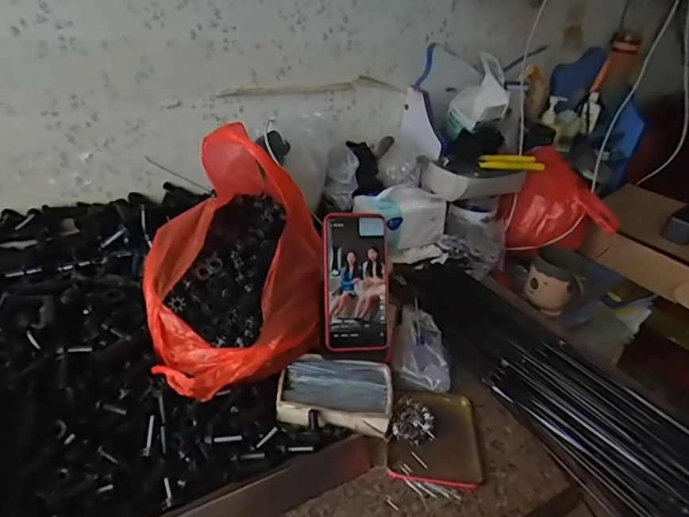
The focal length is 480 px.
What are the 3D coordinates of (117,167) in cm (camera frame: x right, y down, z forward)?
(-35.7, -14.3, 75.7)

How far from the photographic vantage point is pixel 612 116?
1.201m

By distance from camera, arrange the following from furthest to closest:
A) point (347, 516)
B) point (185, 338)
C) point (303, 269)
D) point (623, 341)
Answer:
1. point (623, 341)
2. point (303, 269)
3. point (185, 338)
4. point (347, 516)

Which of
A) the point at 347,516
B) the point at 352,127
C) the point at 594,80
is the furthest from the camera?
the point at 594,80

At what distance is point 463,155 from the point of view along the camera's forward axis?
903 millimetres

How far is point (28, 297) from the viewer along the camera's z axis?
55.5 centimetres

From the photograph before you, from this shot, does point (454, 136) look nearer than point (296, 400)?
No

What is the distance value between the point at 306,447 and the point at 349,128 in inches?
25.43

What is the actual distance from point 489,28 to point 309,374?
851 millimetres

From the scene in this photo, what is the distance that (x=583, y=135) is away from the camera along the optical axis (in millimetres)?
1207

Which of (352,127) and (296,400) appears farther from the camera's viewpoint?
(352,127)

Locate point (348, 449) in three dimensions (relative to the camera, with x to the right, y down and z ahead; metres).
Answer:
(0.004, 0.204, 0.513)

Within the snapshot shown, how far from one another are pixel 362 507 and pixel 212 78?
651 mm

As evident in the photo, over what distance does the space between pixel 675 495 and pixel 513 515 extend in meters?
0.163

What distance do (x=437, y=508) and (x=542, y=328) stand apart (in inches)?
13.36

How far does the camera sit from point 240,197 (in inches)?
26.52

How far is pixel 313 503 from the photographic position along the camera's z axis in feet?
1.559

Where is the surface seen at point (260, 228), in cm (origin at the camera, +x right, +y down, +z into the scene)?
(-11.0, -3.9, 63.3)

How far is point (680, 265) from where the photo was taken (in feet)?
3.025

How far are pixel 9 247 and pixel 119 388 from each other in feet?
1.199

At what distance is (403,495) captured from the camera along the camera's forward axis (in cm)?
48.8

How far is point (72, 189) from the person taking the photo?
741 millimetres

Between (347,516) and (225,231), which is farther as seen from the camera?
(225,231)
